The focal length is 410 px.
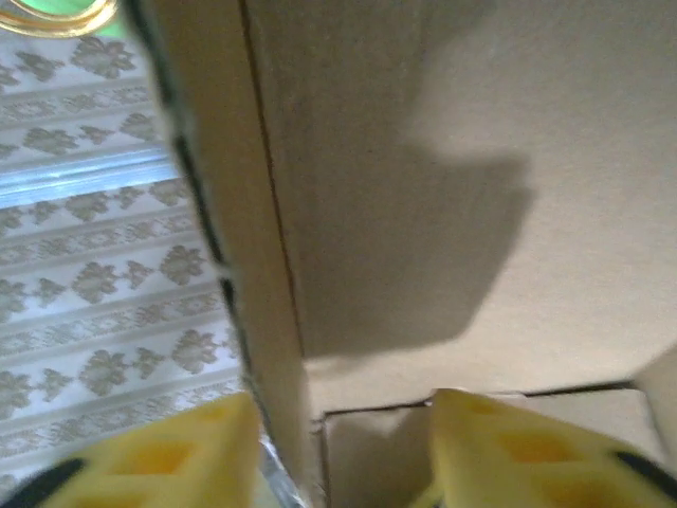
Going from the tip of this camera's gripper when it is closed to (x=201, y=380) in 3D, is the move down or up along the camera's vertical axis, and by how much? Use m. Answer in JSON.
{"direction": "down", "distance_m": 0.158}

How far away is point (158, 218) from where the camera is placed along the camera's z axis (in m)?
0.69

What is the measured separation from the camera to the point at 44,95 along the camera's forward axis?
1.737 feet

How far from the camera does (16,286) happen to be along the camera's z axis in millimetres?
640

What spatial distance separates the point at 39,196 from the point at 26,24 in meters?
0.56

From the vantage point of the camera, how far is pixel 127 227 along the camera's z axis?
2.241 feet

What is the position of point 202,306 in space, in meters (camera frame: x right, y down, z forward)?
(-0.222, 0.084, 0.660)

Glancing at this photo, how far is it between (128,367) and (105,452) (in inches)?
25.21

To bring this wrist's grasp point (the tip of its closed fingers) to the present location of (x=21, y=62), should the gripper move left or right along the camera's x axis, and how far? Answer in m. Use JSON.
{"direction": "left", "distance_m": 0.374}

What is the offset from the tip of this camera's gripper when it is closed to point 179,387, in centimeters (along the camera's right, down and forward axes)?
(-24.7, 16.7, 52.8)

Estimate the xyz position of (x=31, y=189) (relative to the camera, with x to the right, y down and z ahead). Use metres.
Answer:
(-0.506, -0.104, 0.666)

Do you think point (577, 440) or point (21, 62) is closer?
point (577, 440)

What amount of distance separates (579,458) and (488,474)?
0.01 m

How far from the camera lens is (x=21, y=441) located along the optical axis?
0.58m

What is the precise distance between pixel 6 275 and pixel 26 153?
0.635ft

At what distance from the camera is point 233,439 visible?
0.250ft

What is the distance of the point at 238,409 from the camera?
82 millimetres

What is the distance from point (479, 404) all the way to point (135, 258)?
0.69 m

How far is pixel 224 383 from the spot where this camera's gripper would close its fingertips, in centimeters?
58.8

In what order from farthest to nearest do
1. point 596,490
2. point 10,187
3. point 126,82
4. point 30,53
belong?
1. point 10,187
2. point 126,82
3. point 30,53
4. point 596,490

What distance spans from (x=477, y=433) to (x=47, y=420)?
0.72 meters

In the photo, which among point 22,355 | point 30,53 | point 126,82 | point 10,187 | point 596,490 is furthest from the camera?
point 10,187

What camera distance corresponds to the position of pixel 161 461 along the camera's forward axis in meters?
0.07

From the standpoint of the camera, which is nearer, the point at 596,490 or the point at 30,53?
the point at 596,490

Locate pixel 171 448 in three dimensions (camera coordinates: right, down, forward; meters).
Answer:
(-0.030, 0.034, 0.072)

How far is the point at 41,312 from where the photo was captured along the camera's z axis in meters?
0.63

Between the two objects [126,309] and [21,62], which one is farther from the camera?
[126,309]
